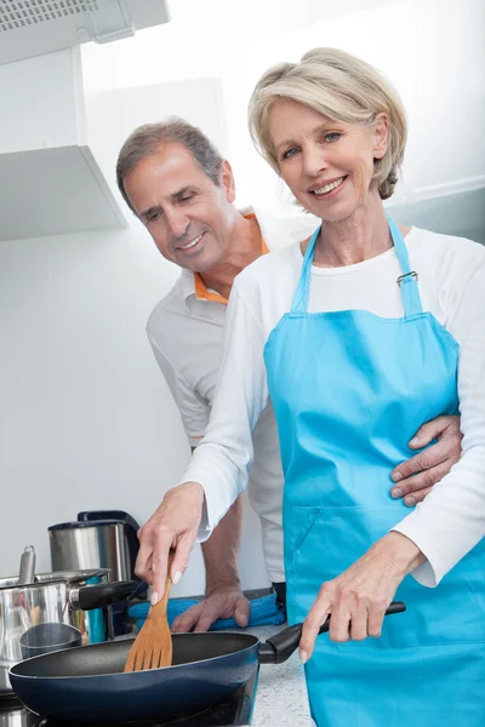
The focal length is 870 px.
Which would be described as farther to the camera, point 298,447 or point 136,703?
point 298,447

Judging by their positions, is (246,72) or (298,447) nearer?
(298,447)

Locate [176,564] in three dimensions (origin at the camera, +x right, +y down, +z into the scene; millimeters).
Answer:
(-72, 219, 946)

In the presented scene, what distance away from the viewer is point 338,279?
1.19 m

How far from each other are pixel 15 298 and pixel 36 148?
0.62 meters

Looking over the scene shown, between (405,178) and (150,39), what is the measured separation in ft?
2.30

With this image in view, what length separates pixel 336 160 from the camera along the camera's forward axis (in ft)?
3.76

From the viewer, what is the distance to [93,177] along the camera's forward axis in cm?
171

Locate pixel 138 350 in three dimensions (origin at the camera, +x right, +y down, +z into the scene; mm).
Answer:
(-244, -30, 2041)

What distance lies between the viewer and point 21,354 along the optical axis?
2.06 metres

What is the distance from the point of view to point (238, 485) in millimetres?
1142

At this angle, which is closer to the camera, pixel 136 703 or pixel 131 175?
pixel 136 703

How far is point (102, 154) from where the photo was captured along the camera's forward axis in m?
1.70

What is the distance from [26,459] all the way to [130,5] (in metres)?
1.05

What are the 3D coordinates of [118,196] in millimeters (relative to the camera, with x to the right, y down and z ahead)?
(-273, -367, 1909)

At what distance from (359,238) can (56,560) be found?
991mm

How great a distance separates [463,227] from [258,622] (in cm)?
103

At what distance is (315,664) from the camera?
1.01 meters

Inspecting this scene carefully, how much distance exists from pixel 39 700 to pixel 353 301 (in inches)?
26.0

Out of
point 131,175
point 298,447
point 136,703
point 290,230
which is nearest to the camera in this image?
point 136,703

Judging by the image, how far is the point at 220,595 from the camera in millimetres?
1402

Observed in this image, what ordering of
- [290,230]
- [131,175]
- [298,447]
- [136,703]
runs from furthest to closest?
[290,230] → [131,175] → [298,447] → [136,703]

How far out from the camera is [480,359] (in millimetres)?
1057
